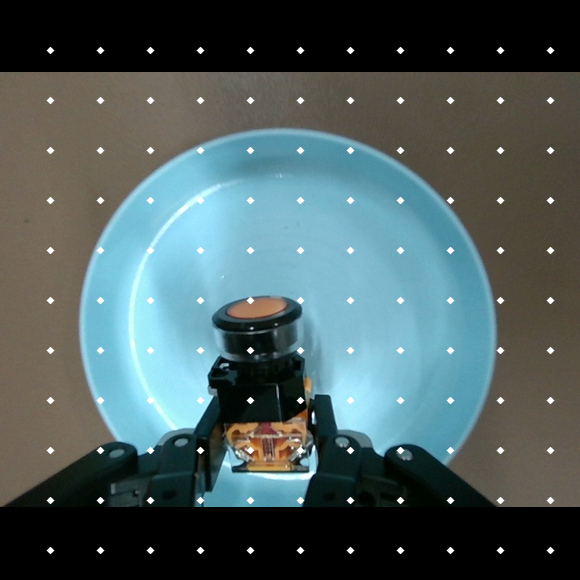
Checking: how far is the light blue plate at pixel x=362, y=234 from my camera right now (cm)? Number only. 15.9
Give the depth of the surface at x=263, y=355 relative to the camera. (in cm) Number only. 13.2
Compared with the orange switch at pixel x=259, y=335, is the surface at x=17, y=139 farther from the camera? yes
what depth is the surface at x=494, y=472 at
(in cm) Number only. 18.3
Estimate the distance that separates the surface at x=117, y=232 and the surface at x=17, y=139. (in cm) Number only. 7.5
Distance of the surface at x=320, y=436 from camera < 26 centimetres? yes
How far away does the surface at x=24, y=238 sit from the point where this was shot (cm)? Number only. 17.8
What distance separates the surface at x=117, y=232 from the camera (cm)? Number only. 15.6
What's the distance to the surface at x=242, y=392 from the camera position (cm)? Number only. 13.4
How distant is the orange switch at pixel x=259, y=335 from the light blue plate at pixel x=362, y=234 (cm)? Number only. 6.8
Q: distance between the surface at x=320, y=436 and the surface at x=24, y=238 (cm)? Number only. 17.5
